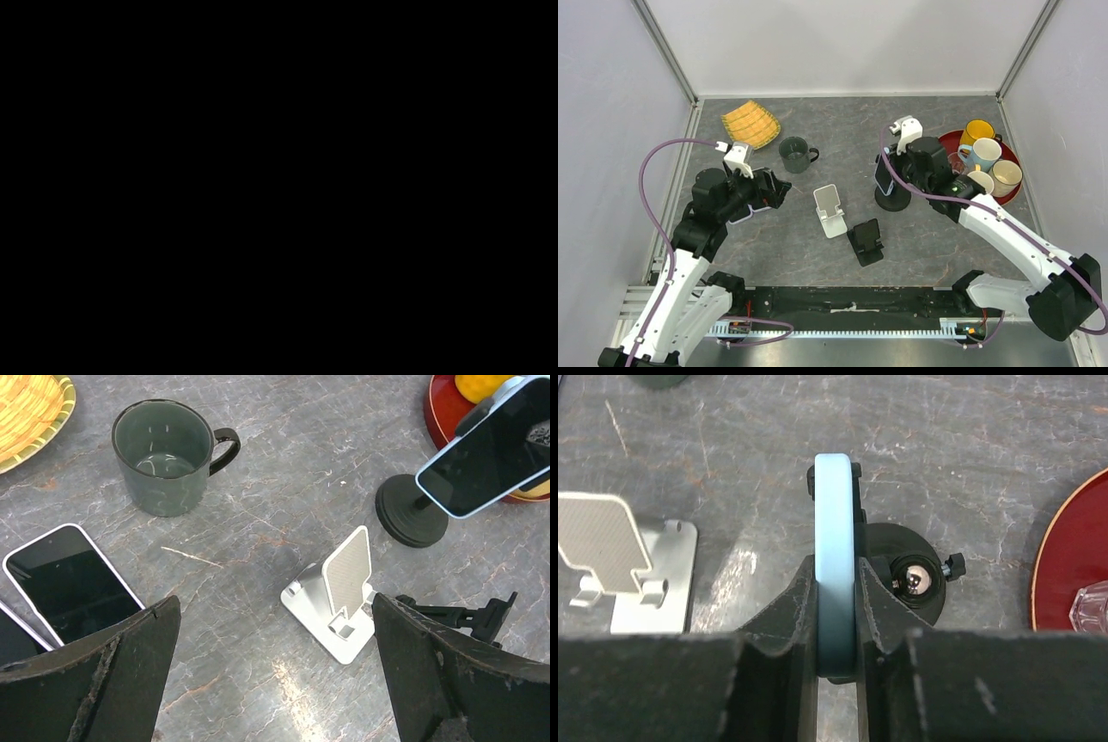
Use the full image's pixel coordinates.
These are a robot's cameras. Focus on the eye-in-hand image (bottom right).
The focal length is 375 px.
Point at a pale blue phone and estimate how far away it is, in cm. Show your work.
Position in the image: (833, 503)
Endpoints: (834, 453), (834, 676)
Apparent span = 676 - 453 = 223 px
True span: about 7.2 cm
Distance = focal length * true span / apparent span = 375 * 7.2 / 223 = 12.1 cm
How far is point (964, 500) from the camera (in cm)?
35.8
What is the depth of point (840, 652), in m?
0.110
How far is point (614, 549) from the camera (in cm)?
26.2
